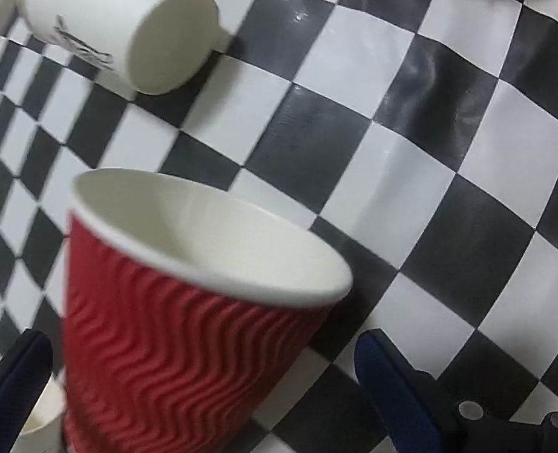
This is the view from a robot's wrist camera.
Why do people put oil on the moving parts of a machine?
Oil reduces friction, so the parts move smoothly and wear out more slowly.
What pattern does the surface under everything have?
Black and white checks
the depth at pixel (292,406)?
7.0 in
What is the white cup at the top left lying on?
It is lying on its side on the checkered surface.
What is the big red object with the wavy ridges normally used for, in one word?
Drinking
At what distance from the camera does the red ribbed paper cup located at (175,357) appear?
4.0 in
